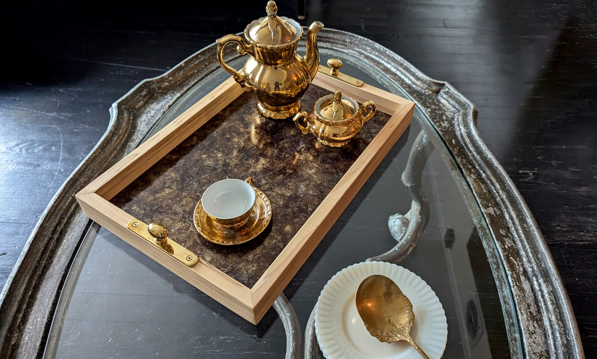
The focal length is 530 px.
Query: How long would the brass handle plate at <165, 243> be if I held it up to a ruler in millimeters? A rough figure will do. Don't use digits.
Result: One hundred nine millimetres.
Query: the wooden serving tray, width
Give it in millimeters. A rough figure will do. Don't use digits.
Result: Three hundred thirty-five millimetres.
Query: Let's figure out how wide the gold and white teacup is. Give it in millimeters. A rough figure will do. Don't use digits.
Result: Seventy-eight millimetres.
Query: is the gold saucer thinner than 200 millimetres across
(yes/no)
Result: Yes.
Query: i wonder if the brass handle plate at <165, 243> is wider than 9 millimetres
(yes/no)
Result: Yes.
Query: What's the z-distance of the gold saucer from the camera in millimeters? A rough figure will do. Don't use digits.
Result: Seven hundred fifty-four millimetres.
